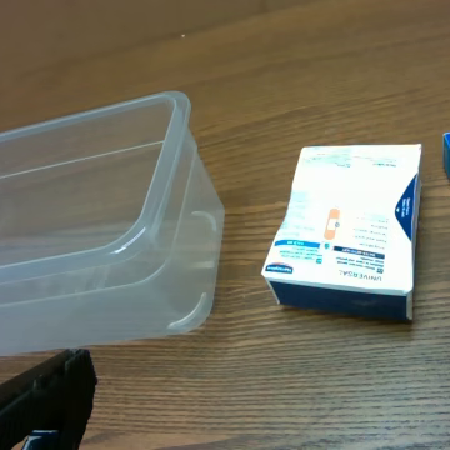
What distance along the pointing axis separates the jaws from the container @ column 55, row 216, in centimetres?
24.0 centimetres
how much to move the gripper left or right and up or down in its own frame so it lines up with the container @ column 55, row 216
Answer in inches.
7.6 inches left, then 2.6 inches down
